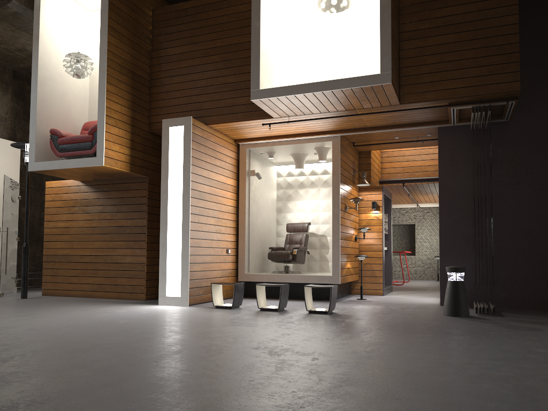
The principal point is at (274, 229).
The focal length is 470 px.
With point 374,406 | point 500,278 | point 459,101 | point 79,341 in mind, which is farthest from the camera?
point 500,278

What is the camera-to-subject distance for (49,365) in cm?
346

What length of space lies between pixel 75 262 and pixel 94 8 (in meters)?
4.95

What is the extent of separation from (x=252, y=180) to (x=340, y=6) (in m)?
3.60

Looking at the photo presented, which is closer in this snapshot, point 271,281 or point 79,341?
point 79,341

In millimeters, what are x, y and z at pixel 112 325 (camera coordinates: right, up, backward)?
(-1869, -1111, -5491)

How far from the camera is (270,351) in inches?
158

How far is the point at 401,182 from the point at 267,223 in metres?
3.29

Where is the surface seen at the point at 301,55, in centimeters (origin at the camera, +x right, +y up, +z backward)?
(48, 309, -846)

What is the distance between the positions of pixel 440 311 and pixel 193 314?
143 inches

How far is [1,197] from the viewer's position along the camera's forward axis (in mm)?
9821

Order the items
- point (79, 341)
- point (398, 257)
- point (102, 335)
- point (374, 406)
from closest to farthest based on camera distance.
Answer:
point (374, 406), point (79, 341), point (102, 335), point (398, 257)

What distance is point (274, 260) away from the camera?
9845 millimetres

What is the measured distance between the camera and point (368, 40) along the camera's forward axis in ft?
26.4

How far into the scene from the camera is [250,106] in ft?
25.9

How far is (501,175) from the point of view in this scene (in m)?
7.73

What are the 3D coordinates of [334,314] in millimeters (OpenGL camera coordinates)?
(846, -1197, -6661)

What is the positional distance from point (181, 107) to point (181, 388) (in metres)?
6.41

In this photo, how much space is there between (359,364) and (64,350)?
8.06ft

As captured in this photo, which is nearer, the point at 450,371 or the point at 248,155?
the point at 450,371

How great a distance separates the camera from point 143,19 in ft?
27.9

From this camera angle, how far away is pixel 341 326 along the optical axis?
554cm

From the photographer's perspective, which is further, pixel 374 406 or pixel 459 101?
pixel 459 101
